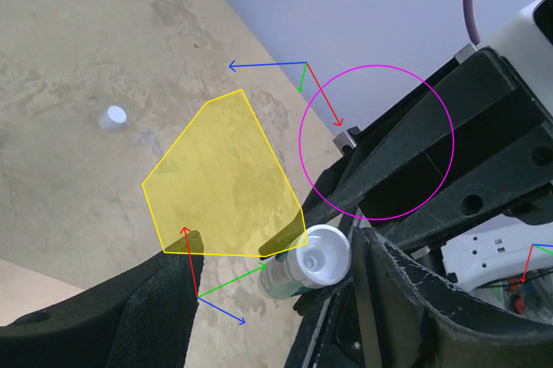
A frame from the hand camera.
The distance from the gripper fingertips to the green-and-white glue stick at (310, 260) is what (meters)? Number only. 0.013
